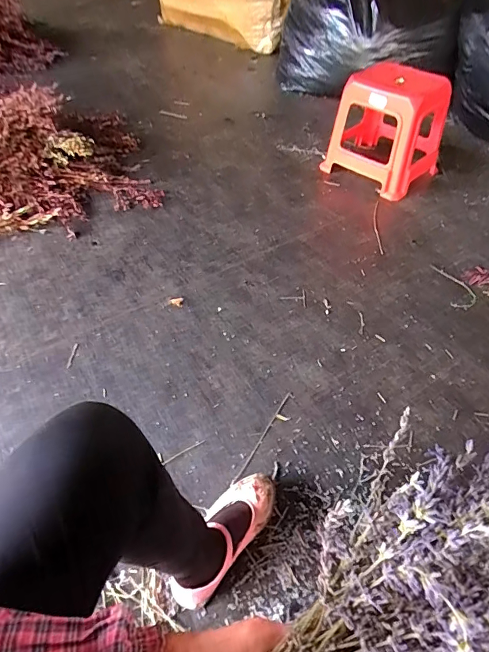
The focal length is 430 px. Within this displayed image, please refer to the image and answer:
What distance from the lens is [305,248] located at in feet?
4.461

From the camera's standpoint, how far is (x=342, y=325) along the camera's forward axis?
1.118 meters

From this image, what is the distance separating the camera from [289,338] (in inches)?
43.11

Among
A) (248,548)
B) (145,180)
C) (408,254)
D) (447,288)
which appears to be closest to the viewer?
(248,548)

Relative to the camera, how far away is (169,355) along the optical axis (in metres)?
1.065

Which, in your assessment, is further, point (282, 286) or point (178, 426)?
point (282, 286)

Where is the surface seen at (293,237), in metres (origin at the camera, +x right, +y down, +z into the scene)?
(0.163, -0.295, 1.413)

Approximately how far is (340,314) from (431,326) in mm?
232

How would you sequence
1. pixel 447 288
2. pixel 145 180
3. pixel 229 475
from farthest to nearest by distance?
pixel 145 180 → pixel 447 288 → pixel 229 475

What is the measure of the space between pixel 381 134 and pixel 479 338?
1.163 meters

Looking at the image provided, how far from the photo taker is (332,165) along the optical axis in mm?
1753

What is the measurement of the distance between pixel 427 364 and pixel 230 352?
0.476m

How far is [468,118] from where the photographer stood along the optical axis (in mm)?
1835

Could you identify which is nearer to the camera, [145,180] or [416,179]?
[416,179]

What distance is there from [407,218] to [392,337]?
24.50 inches

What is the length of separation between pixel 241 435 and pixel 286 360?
23.3cm

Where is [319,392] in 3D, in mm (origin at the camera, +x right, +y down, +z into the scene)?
(169, 152, 965)

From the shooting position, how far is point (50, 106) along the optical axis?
170.7cm

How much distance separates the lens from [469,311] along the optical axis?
1131mm

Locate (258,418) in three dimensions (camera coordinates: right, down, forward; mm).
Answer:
(29, 200, 923)

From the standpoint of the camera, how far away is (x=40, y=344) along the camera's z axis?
1.082 meters

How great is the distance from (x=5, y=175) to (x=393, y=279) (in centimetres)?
141.1
